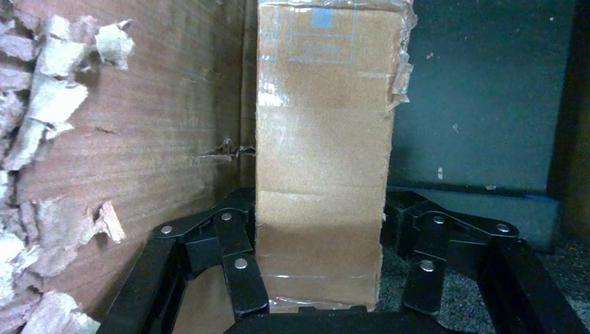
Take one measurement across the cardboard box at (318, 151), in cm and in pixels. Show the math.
Physical span ~ 5.4 cm
Opposite edges: (257, 150), (389, 154)
Apparent span = sqrt((389 - 257)**2 + (154 - 150)**2) = 132 px
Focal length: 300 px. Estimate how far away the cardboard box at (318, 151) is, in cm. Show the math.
Depth = focal length * physical span / apparent span = 300 * 5.4 / 132 = 12.3 cm
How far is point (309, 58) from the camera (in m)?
0.117
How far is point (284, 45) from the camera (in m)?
0.117
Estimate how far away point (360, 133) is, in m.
0.122
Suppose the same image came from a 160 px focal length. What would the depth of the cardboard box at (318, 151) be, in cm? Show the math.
Depth = focal length * physical span / apparent span = 160 * 5.4 / 132 = 6.5 cm
